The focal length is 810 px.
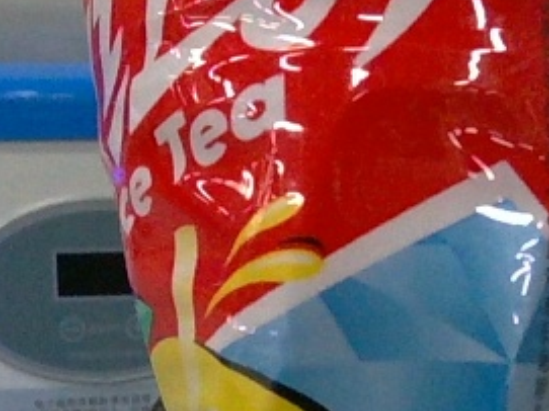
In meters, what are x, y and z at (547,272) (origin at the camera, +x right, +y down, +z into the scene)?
(0.022, 0.006, 0.066)

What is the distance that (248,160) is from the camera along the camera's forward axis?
69mm

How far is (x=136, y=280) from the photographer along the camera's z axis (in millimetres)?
79

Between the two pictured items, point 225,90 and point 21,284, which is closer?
point 225,90

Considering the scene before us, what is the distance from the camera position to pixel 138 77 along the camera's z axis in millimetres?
77

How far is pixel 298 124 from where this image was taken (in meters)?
0.068

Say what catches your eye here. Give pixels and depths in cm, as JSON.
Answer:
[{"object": "drink", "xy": [353, 239], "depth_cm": 6.5}]

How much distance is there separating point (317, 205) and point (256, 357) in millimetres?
13

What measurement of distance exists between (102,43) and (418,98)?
1.35 inches

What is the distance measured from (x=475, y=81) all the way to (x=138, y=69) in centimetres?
3.1

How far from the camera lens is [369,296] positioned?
6.5 cm

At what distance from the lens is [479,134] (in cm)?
6.7

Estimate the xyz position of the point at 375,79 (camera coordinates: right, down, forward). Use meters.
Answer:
(0.008, -0.010, 0.067)

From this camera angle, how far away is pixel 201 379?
0.069 m

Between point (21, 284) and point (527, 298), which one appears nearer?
point (527, 298)

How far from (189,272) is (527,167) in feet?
0.099

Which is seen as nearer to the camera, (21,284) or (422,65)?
(422,65)

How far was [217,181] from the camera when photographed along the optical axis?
7.1 centimetres
